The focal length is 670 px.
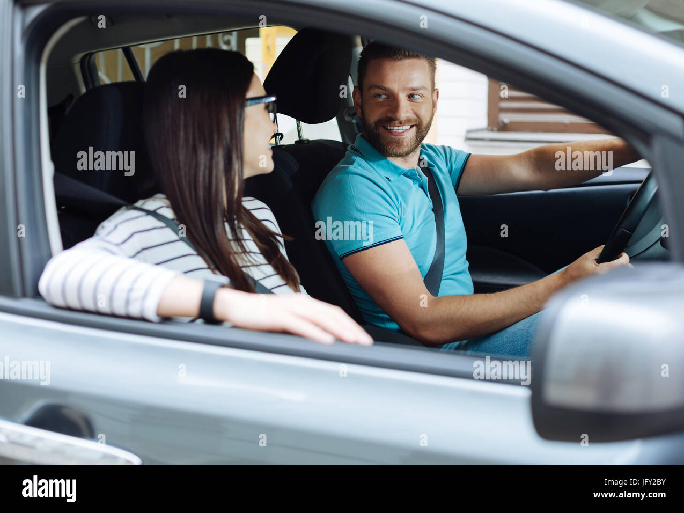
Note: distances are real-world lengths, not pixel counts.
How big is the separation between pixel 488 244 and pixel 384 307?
1.30 meters

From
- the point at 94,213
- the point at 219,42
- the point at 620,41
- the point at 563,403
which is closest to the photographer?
the point at 563,403

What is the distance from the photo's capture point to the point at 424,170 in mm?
2132

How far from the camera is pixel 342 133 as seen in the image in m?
3.03

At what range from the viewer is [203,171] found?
1426mm

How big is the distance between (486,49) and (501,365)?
17.1 inches

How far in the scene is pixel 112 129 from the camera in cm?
144

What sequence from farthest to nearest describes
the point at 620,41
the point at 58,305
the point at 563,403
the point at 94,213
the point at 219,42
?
the point at 219,42 > the point at 94,213 > the point at 58,305 > the point at 620,41 > the point at 563,403

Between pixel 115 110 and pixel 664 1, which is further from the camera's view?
pixel 664 1

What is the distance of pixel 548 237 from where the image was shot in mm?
2869

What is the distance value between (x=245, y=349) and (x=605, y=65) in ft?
2.08

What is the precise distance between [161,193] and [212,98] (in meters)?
0.24

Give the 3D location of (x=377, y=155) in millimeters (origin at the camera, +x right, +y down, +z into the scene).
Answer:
(104, -296, 1955)

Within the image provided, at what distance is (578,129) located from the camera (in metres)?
6.72

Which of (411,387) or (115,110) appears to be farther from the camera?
(115,110)

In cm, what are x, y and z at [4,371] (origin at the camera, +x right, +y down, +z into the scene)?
(-53, 18, 104)

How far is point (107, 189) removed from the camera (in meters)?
1.45

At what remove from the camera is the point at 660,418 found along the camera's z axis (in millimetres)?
706

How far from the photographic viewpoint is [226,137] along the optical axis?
147 centimetres

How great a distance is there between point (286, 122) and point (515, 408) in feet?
6.38

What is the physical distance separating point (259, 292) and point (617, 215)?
75.3 inches

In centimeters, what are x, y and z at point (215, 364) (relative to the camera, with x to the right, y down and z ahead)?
(-19, 16, 99)

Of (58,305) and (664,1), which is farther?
(664,1)
